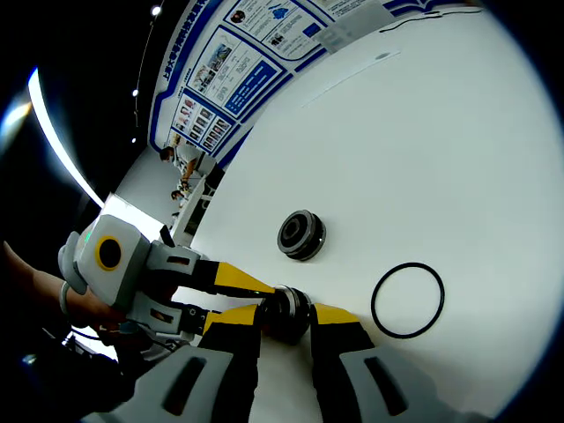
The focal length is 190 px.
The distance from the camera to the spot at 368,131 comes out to 175 mm.
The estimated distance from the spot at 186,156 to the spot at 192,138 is 1380 mm.
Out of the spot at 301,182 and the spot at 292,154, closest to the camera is the spot at 301,182.
